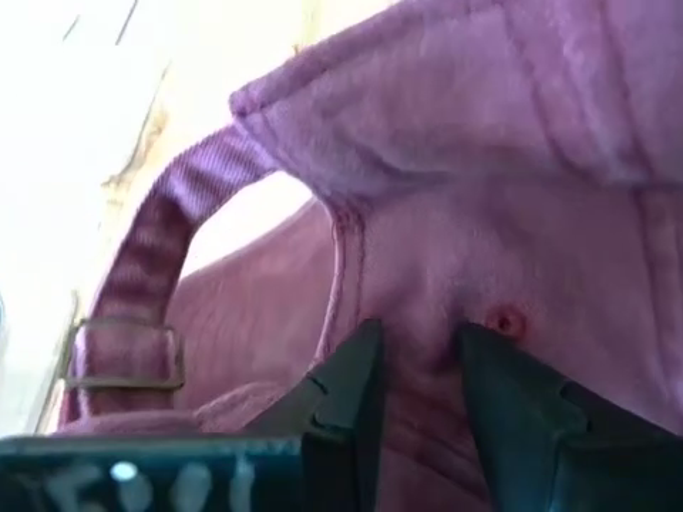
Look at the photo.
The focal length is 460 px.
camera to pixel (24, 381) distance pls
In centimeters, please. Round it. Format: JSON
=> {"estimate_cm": 25}
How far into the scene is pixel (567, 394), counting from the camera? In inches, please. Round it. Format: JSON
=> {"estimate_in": 3}
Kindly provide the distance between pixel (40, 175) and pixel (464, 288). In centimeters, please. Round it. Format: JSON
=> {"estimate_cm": 29}
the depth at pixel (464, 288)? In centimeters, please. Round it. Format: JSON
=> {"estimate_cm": 10}
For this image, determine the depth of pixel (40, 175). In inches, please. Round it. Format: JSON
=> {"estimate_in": 12}
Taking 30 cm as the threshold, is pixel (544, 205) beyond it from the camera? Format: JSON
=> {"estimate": false}
